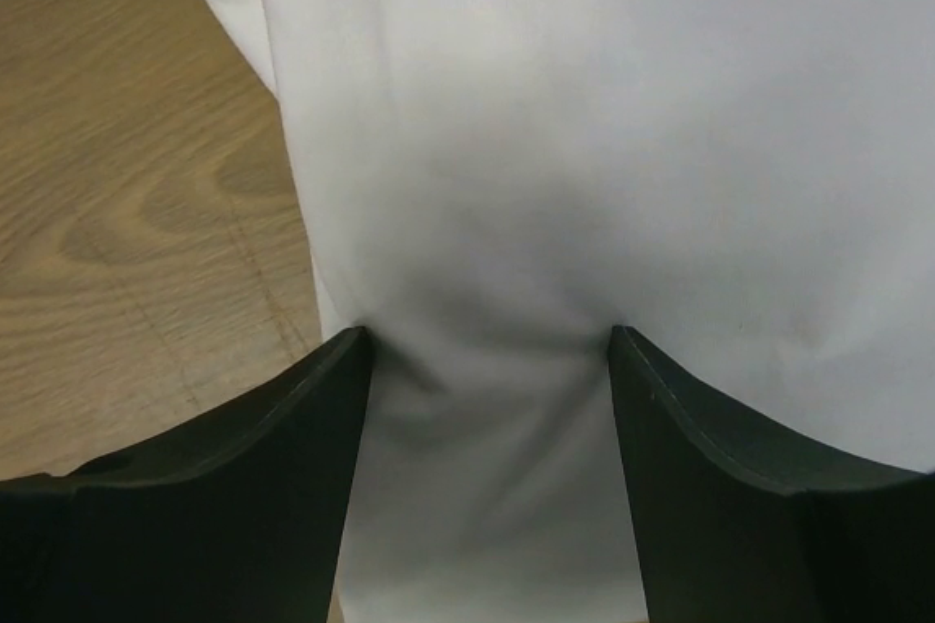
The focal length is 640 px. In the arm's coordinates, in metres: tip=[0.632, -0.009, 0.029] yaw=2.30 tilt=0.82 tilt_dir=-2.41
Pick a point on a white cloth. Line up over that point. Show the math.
White cloth: pixel (702, 105)
Where the gripper would land: (487, 344)
Error right in the image ≈ 0.049 m
Error up in the image ≈ 0.054 m
Image right, in the arm's axes = (cos(yaw), sin(yaw)) = (cos(2.30), sin(2.30)) = (-0.666, 0.746)
Image up, in the arm's axes = (-sin(yaw), cos(yaw)) = (-0.746, -0.666)
Move = error right * image right + error up * image up = 0.049 * (-0.666, 0.746) + 0.054 * (-0.746, -0.666) = (-0.073, 0.001) m
Goal = tip + move = (0.632, -0.009) + (-0.073, 0.001) = (0.559, -0.008) m
Length of the move = sqrt((-0.073)^2 + 0.001^2) = 0.073 m
Lined up to begin with (within 0.02 m)? 0.073 >= 0.02, so no
